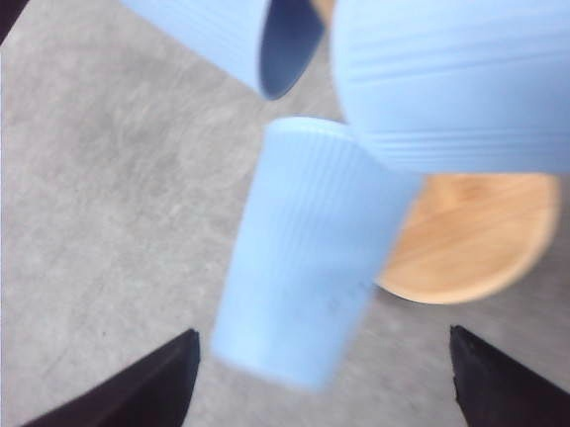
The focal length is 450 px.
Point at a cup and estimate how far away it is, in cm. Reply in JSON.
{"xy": [327, 210], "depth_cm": 17.5}
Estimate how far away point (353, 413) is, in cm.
31.5
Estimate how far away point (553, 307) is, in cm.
28.7
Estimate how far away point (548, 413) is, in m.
0.080
